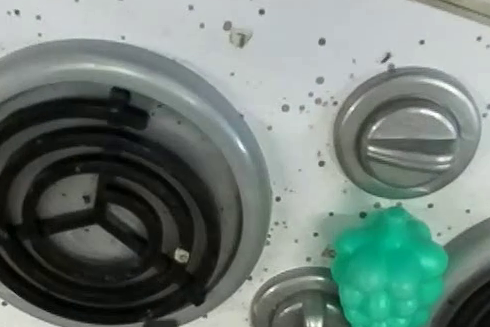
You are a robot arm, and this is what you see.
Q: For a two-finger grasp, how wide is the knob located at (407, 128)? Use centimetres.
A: Approximately 5.2 centimetres.
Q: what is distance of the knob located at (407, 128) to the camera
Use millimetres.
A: Approximately 263 millimetres.
